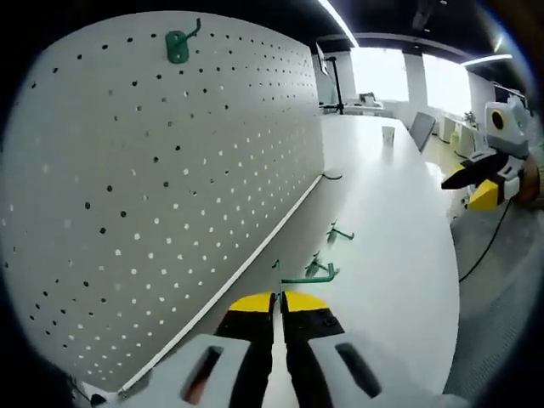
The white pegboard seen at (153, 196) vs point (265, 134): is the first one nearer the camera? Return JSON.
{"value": true}
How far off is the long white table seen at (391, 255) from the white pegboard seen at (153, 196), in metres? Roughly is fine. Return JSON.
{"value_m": 0.33}
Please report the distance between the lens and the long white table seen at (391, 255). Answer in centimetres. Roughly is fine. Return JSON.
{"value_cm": 24}
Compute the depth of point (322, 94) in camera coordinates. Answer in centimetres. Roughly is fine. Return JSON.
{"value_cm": 401}
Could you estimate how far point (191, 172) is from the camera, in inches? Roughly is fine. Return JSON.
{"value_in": 7}
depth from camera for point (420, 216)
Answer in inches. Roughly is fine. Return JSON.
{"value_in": 11}
